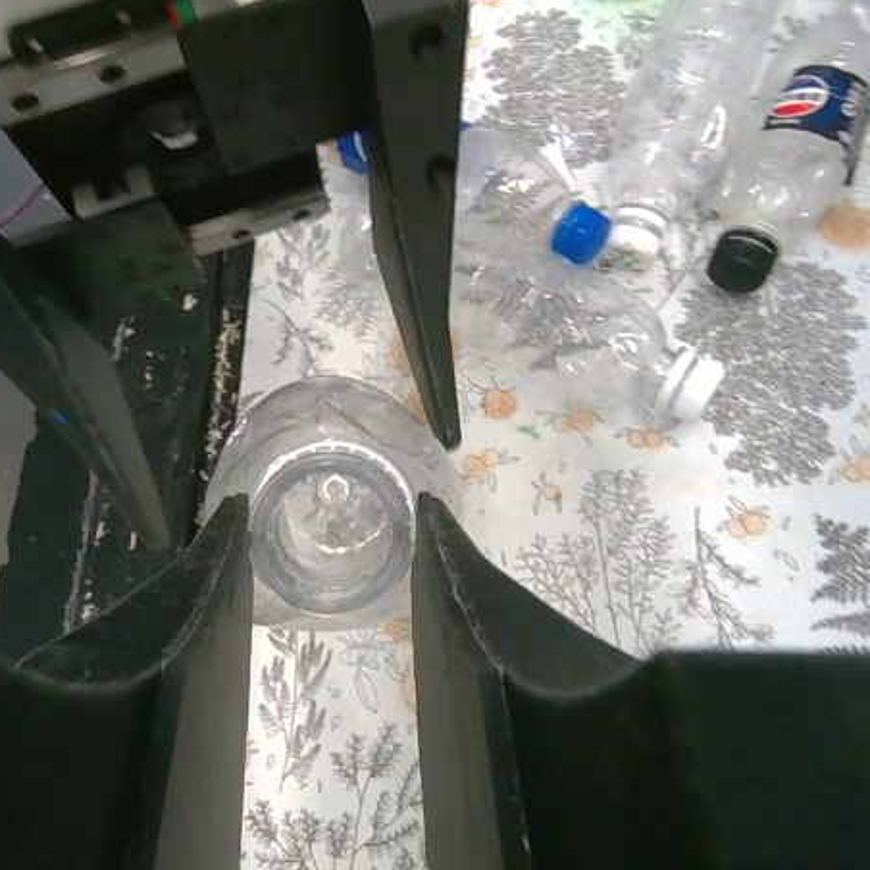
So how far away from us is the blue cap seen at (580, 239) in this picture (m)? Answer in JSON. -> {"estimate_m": 0.40}
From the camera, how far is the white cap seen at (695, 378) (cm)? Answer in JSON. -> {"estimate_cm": 34}
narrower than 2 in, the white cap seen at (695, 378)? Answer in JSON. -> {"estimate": true}
